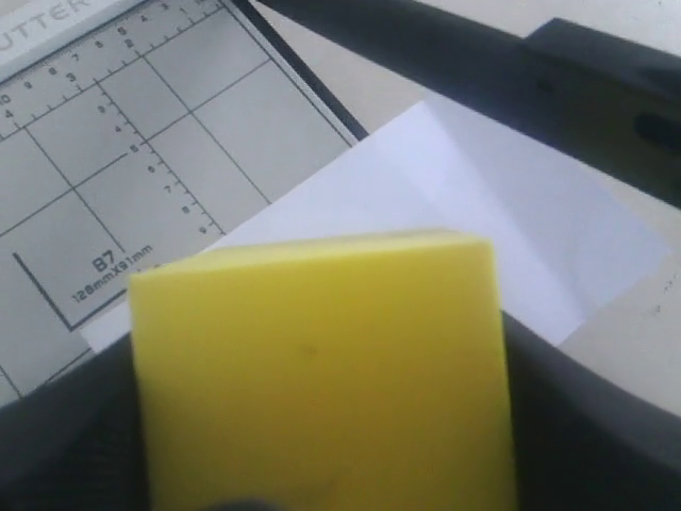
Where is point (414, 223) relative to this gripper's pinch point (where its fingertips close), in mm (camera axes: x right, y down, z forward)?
(31, -32, 71)

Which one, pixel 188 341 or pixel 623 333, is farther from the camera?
pixel 623 333

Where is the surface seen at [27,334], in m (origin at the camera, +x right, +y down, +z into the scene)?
(-0.099, 0.033, 0.168)

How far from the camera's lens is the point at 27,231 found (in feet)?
0.583

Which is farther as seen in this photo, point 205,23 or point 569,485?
point 205,23

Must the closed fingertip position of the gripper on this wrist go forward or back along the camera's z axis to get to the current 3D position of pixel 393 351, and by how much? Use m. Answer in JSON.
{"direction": "back", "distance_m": 0.035}

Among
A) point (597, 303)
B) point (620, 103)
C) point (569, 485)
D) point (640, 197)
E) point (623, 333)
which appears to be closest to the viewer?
point (569, 485)

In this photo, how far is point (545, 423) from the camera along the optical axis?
8.6 centimetres

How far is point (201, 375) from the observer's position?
3.42 inches

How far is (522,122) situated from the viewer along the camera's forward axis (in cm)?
13.2

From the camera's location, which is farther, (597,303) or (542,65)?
(597,303)

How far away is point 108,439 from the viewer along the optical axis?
0.079m

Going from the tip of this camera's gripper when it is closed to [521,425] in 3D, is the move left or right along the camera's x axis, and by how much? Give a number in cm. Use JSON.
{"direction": "right", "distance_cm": 3.4}

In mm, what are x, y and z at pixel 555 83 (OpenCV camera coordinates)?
(51, -34, 118)

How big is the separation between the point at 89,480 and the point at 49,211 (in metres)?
0.132

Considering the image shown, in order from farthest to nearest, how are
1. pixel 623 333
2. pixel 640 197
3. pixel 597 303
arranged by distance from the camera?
1. pixel 640 197
2. pixel 623 333
3. pixel 597 303

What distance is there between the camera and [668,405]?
0.741 feet

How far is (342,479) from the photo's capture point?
0.081 m

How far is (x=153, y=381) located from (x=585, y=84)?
106 mm

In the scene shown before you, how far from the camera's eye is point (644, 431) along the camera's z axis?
0.070 metres

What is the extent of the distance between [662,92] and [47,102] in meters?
0.194

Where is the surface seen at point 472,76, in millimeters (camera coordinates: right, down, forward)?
(37, -41, 135)

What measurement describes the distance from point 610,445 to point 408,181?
0.136 metres

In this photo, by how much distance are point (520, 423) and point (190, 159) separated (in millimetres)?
146

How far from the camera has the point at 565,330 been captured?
188mm

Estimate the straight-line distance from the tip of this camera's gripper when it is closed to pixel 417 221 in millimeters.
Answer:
85

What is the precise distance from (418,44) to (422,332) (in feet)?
0.291
